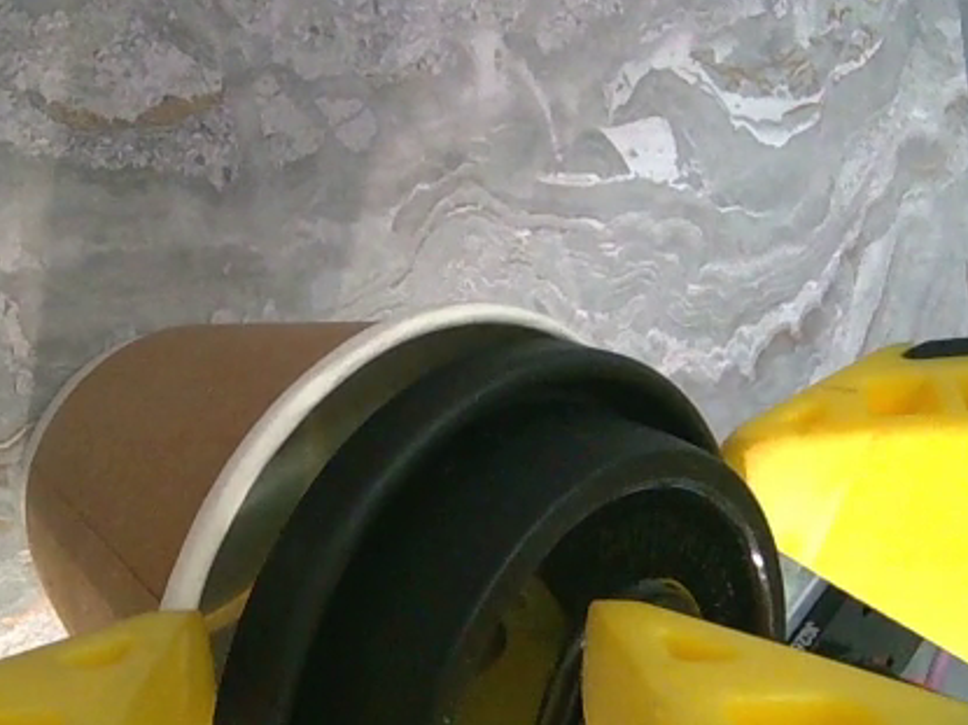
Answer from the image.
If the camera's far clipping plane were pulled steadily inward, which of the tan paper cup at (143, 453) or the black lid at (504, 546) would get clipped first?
The tan paper cup

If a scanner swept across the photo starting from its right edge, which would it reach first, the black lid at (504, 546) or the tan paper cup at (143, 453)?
The black lid

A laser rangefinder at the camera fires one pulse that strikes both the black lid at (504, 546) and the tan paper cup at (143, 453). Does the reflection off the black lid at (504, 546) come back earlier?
Yes

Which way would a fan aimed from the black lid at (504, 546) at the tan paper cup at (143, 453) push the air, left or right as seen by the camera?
Left

